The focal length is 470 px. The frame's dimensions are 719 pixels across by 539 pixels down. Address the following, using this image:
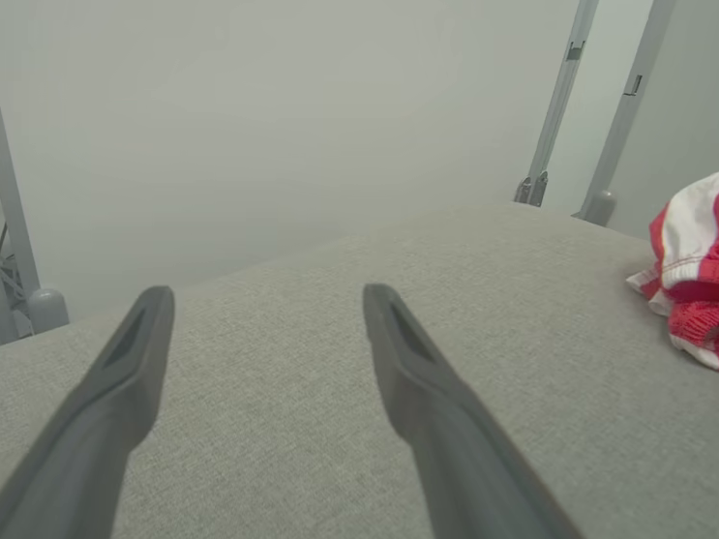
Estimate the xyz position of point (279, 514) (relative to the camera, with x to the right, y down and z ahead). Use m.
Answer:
(-0.031, 0.096, 0.184)

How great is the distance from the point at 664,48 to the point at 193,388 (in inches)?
37.37

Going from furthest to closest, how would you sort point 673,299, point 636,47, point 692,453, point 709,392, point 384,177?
point 636,47, point 384,177, point 673,299, point 709,392, point 692,453

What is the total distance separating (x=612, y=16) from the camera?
919mm

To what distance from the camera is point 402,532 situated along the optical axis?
0.609 feet

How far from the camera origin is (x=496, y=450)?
6.9 centimetres

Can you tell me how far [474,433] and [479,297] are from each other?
0.29 m

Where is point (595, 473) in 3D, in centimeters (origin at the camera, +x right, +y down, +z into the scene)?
(10.2, 9.0, 22.6)

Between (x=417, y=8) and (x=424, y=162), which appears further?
(x=424, y=162)

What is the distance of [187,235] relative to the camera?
0.61m

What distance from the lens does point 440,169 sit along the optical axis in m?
0.88

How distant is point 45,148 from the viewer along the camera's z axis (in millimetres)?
446

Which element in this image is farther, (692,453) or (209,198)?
(209,198)

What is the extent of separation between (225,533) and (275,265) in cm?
25.1

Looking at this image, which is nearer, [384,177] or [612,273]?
[612,273]

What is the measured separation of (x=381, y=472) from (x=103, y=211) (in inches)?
18.25

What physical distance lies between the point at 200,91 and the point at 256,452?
0.46 m

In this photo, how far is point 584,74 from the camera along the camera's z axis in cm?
98.3

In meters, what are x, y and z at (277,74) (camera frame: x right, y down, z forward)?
(-0.104, -0.248, 0.590)

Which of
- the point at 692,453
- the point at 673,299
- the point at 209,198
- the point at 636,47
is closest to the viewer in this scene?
the point at 692,453

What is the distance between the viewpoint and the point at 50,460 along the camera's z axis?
5.8 cm

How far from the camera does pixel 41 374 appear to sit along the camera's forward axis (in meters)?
0.24

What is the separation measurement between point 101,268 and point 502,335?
471mm
